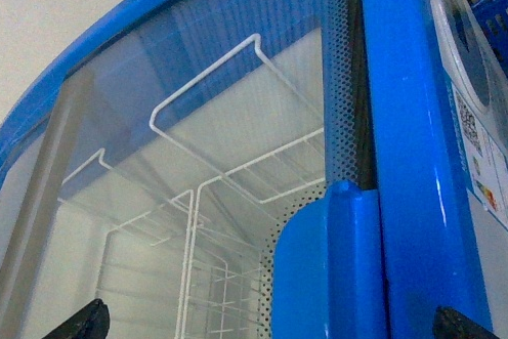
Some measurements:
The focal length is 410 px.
* **the sticker located at (495, 171) L/R:** Right
* **end effector to the sticker located at (495, 171) axial:** 11.6 cm
